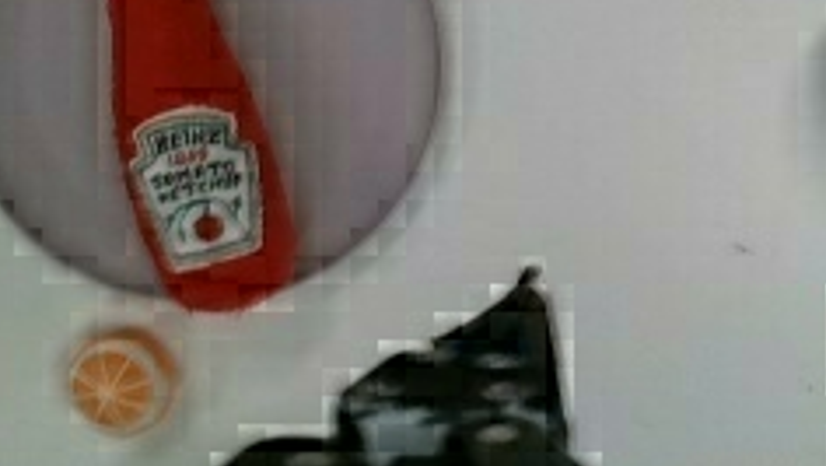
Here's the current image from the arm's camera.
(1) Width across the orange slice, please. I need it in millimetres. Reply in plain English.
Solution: To fit around the orange slice, the fingers should spread 52 mm.
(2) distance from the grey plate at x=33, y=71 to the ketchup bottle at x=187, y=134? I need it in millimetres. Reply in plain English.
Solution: Measured point to point, the grey plate and the ketchup bottle are 104 mm apart.
